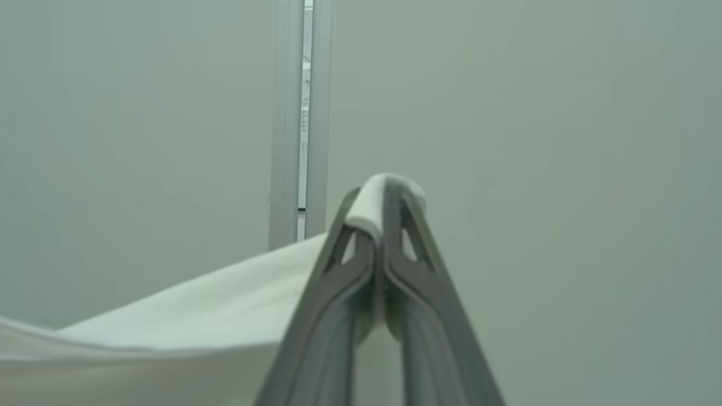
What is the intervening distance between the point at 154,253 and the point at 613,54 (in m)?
0.541

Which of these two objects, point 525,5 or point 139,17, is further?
point 139,17

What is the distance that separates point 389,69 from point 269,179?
17.9 cm

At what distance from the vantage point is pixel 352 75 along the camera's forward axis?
0.505 metres

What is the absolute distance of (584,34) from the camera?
451mm

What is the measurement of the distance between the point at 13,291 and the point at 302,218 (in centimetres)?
39.8

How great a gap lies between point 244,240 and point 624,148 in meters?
0.404

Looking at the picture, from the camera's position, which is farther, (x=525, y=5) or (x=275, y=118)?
(x=275, y=118)

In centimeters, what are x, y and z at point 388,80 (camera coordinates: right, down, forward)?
(2.9, -13.0, 49.7)

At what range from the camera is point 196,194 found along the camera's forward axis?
1.825 ft

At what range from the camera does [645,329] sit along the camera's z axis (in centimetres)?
44.5

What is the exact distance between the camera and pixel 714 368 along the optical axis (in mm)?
429

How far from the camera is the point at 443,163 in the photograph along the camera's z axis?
48.8 centimetres

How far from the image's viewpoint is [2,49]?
60.1 cm

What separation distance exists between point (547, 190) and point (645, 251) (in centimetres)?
10.2

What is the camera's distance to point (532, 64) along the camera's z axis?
1.522ft

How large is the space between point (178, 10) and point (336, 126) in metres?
0.245

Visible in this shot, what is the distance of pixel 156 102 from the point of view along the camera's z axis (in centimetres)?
56.2

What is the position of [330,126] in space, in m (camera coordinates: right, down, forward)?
(-0.032, -0.082, 0.511)

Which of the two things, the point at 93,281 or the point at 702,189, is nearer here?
the point at 702,189

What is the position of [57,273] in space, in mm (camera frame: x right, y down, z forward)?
(-375, 87, 596)
